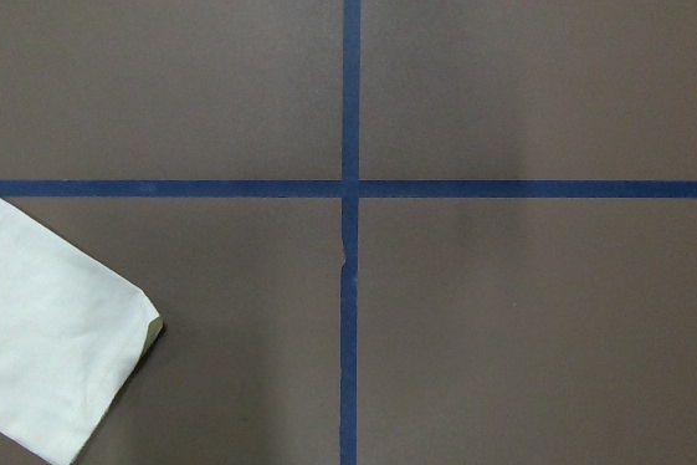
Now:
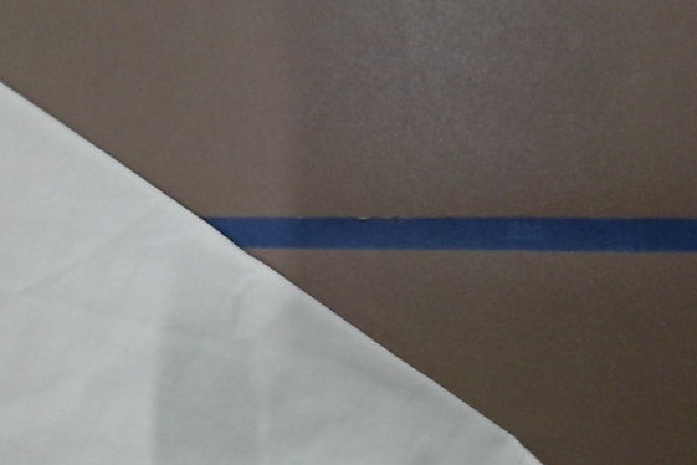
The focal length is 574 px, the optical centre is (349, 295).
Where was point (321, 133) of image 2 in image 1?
[40, 135]
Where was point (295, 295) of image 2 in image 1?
[30, 221]
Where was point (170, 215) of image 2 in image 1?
out of view
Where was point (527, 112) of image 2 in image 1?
[146, 125]
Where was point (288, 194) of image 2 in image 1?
[25, 168]
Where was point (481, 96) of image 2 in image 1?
[123, 116]
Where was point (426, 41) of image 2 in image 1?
[94, 86]
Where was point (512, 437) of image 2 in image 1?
[140, 290]
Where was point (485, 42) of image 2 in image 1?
[124, 88]
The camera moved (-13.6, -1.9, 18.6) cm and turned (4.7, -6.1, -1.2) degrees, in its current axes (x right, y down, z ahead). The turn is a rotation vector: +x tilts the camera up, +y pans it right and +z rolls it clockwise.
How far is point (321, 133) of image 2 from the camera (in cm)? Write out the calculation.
In image 1: (40, 135)
Lens distortion: small
Corrected for the turn = (40, 135) rotated by (-4.7, 6.1, 1.2) degrees = (122, 186)
Disparity in x = 122 - 321 = -199 px
Pixels from centre = 122 - 349 = -227 px
Depth = (focal length · move right - pixels from centre · move ahead) / disparity = (574 · (-13.6) - (-227) · 18.6) / (-199) = (-7806.4 - (-4222.2)) / (-199) = -3584.2 / (-199) = 18.0 cm
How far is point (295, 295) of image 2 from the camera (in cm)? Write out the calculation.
In image 1: (30, 221)
Lens distortion: small
Corrected for the turn = (30, 221) rotated by (-4.7, 6.1, 1.2) degrees = (109, 265)
Disparity in x = 109 - 295 = -186 px
Pixels from centre = 109 - 349 = -240 px
Depth = (focal length · move right - pixels from centre · move ahead) / disparity = (574 · (-13.6) - (-240) · 18.6) / (-186) = (-7806.4 - (-4464)) / (-186) = -3342.4 / (-186) = 18.0 cm
